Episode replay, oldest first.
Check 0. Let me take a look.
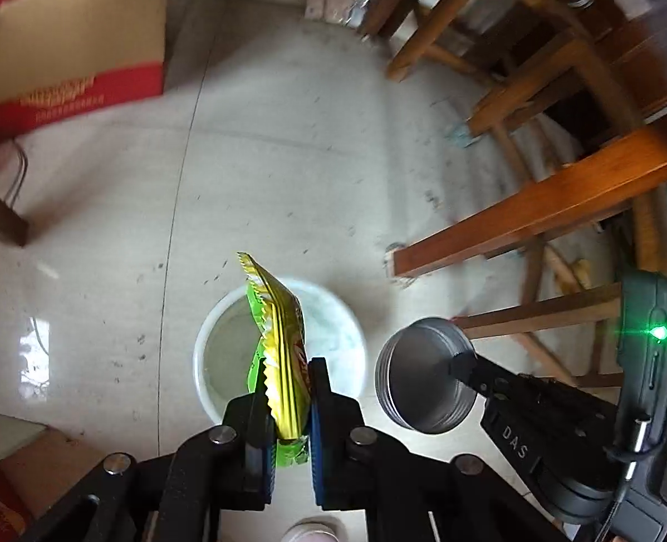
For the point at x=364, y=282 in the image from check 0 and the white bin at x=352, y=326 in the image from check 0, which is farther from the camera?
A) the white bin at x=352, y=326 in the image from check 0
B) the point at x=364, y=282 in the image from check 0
B
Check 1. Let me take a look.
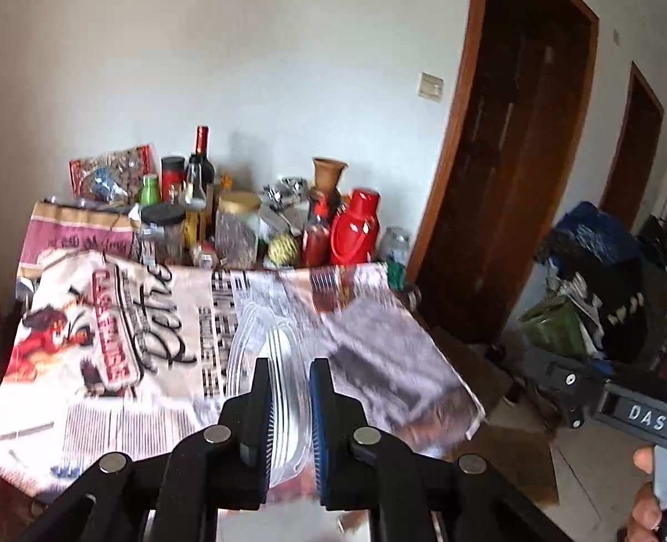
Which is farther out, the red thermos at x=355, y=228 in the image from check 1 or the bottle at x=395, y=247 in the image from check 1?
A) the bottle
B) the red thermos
A
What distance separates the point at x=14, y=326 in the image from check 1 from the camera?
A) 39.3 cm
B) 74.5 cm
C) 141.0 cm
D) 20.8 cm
B
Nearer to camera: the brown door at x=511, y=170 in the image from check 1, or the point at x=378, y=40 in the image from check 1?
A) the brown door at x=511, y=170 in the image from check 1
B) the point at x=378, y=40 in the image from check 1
B
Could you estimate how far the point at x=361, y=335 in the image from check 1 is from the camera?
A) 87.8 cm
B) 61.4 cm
B
